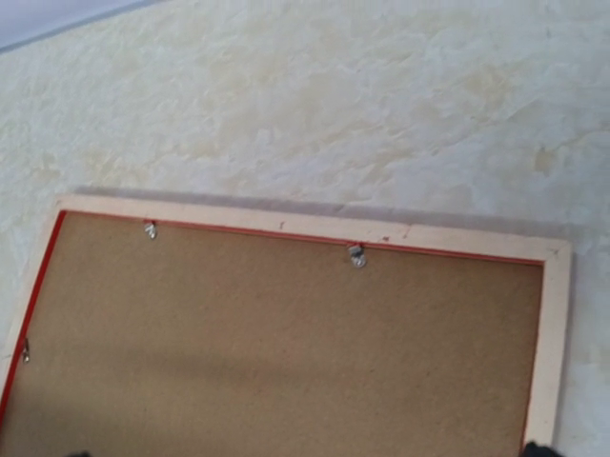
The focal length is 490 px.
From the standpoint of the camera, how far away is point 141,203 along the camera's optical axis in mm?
405

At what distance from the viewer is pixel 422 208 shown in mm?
328

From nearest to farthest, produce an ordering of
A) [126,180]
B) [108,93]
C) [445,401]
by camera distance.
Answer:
1. [445,401]
2. [126,180]
3. [108,93]

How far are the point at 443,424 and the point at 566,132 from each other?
21.2 centimetres

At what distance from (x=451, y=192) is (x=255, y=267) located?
5.77 inches

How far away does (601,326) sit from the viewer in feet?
0.858

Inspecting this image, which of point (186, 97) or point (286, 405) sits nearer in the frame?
point (286, 405)

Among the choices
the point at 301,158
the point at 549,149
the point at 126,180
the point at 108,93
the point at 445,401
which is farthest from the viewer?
the point at 108,93

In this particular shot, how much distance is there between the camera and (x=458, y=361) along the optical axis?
0.277 m

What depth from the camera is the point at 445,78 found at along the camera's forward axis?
35.8 centimetres

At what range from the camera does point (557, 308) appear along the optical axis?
0.871 ft

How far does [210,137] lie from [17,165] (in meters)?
0.266

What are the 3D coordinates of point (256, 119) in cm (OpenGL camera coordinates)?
(-3.7, 9.3, -40.7)

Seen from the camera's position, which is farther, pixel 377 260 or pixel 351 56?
pixel 351 56

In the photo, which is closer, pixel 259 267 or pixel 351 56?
pixel 259 267

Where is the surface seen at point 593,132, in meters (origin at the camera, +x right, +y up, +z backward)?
(0.203, 0.066, -0.302)

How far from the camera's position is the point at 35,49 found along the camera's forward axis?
0.596 m

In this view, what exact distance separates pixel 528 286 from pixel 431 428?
0.341 feet

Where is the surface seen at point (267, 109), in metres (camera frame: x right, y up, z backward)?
(-0.028, 0.102, -0.407)

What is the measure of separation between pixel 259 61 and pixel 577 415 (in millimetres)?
375

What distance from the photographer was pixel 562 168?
0.992ft

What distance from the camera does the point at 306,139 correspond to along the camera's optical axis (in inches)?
15.02

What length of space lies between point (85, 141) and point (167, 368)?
270 mm
